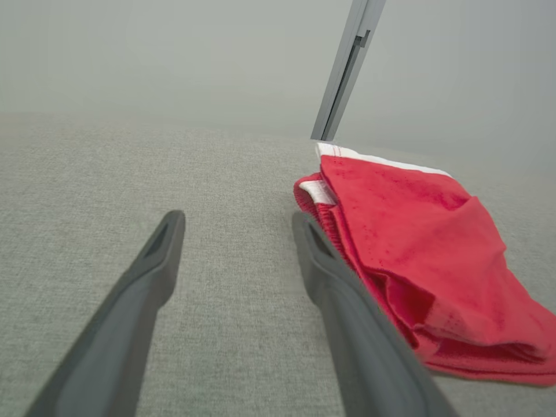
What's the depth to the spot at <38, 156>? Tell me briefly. Roughly 255 millimetres from the viewpoint.
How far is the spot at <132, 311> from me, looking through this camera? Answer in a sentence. The camera is 65 millimetres from the spot at <132, 311>.
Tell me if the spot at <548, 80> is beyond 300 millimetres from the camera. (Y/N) Y.
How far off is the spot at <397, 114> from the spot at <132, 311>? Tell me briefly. Somewhere around 804 millimetres.
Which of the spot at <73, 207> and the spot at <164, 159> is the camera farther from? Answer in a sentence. The spot at <164, 159> is more distant.
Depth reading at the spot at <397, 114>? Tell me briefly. Approximately 745 millimetres.
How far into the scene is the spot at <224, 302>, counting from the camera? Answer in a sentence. I'd estimate 176 millimetres.
